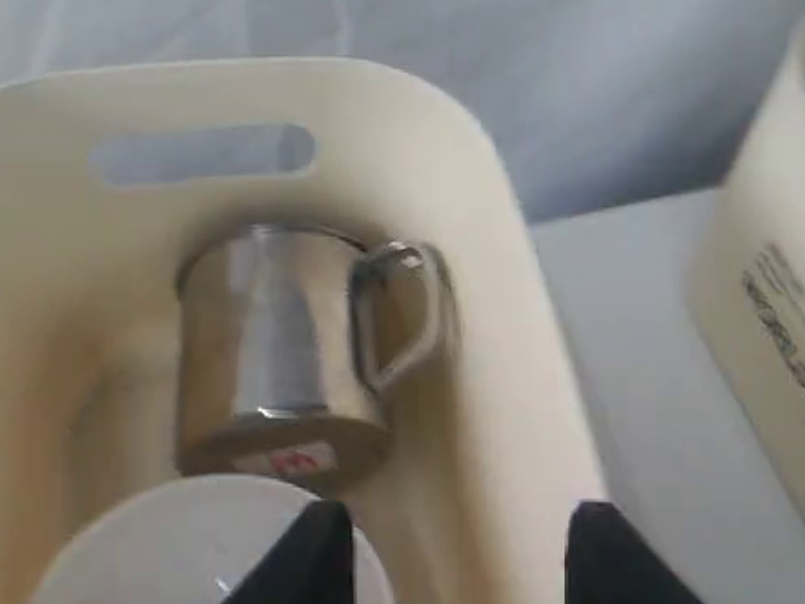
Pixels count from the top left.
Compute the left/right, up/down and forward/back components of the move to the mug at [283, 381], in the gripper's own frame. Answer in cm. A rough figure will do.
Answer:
Move 6 cm left, 5 cm down and 18 cm forward.
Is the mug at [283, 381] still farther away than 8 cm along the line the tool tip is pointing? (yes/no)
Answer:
Yes.
